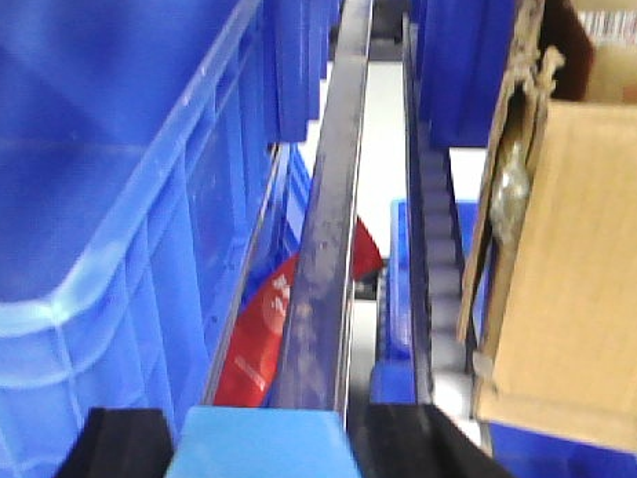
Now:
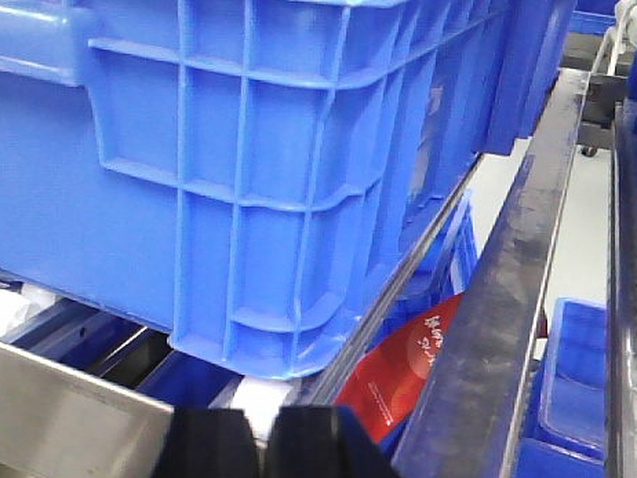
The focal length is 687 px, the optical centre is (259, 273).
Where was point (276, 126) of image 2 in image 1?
[29, 405]
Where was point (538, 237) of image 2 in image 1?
[332, 288]
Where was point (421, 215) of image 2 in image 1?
[227, 276]
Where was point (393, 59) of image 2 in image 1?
[134, 275]
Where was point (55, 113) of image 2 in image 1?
out of view
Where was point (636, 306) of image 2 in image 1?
[428, 321]
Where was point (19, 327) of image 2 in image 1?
out of view
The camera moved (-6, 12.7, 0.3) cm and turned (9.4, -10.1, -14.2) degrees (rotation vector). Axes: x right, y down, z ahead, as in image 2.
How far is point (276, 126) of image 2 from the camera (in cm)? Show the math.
In image 1: (29, 405)
Lens distortion: small
Corrected for the turn = (29, 405) rotated by (-9.4, 10.1, 14.2) degrees = (112, 470)
Disparity in y = 470 − 126 = 344 px
Pixels from centre = 470 − 273 = 197 px
Depth = (focal length × move down − pixels from centre × move ahead) ÷ disparity = (687 × 12.7 − 197 × 0.3) ÷ 344 = (8724.9 − 59.1) ÷ 344 = 8665.8 ÷ 344 = 25.2 cm
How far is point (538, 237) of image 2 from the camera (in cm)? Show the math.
In image 1: (332, 288)
Lens distortion: small
Corrected for the turn = (332, 288) rotated by (-9.4, 10.1, 14.2) degrees = (439, 438)
Disparity in y = 438 − 237 = 201 px
Pixels from centre = 438 − 273 = 165 px
Depth = (focal length × move down − pixels from centre × move ahead) ÷ disparity = (687 × 12.7 − 165 × 0.3) ÷ 201 = (8724.9 − 49.5) ÷ 201 = 8675.4 ÷ 201 = 43.2 cm
